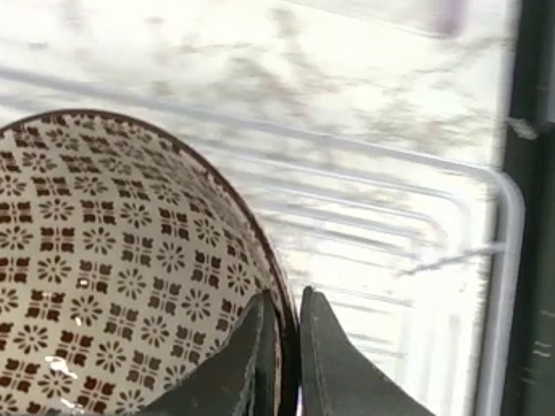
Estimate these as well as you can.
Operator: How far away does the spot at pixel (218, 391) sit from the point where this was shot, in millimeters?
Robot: 87
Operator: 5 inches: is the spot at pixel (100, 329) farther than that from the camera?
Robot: Yep
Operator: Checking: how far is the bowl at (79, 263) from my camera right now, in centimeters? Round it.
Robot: 20
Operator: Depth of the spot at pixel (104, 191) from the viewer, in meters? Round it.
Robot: 0.18
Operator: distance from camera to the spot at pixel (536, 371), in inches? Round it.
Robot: 15
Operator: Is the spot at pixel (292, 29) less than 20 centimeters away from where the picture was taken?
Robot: Nope
